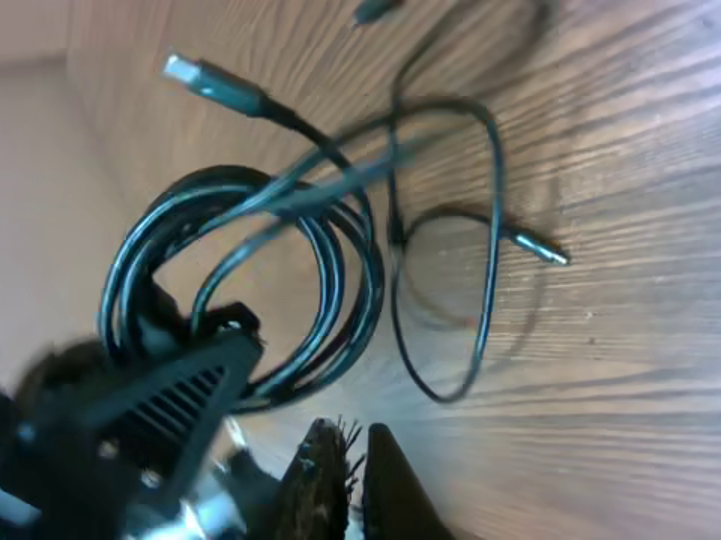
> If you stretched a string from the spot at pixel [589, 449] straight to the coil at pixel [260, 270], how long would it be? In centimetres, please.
37.5
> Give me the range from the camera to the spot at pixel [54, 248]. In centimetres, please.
81.8
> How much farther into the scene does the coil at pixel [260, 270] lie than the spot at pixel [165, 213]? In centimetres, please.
37.8
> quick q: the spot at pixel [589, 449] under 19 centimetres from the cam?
No.
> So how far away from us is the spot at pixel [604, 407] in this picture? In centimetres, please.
27.3
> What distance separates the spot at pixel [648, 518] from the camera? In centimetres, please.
28.2
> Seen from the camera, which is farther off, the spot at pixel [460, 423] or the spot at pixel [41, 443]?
spot at pixel [460, 423]
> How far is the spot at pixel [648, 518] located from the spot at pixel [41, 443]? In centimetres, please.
31.2
